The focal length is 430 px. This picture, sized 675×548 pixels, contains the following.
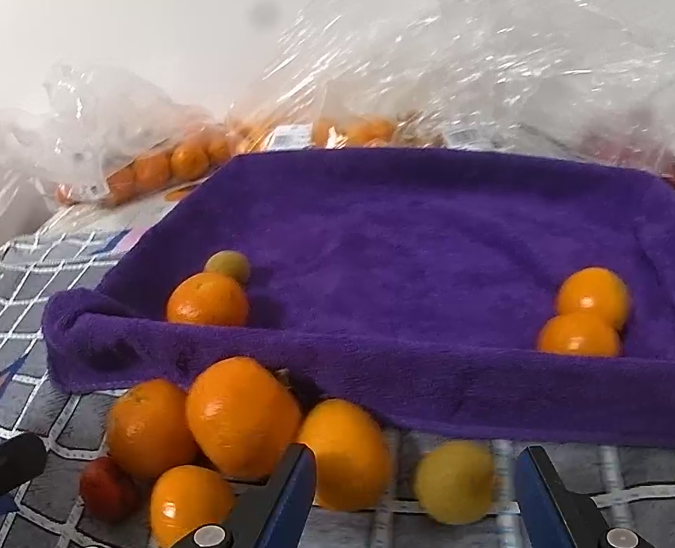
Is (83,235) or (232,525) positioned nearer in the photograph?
(232,525)

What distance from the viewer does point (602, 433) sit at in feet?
0.416

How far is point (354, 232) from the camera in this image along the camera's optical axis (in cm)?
27.2

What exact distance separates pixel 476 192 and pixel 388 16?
0.193 m

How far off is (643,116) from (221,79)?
0.430m

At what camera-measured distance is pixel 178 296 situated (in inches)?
7.53

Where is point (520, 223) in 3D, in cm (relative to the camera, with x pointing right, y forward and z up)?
(11.8, 26.3, 3.6)

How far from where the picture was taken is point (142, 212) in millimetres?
369

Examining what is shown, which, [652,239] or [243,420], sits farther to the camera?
[652,239]

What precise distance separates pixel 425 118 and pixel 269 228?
0.526ft

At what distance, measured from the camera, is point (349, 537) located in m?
0.121

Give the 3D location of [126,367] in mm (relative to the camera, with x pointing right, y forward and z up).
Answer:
(-101, 183, -39)

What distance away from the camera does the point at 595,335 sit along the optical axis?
137 millimetres

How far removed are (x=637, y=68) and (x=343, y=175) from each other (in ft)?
0.757

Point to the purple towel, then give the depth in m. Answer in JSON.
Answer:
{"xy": [408, 233], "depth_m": 0.265}

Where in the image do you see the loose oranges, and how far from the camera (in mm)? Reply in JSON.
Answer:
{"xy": [241, 421], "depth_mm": 127}

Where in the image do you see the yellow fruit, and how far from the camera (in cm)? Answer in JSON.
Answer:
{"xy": [455, 491], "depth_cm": 11.3}

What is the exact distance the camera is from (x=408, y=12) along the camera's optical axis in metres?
0.338

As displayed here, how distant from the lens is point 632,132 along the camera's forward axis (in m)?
0.260

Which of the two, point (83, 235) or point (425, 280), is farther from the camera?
point (83, 235)
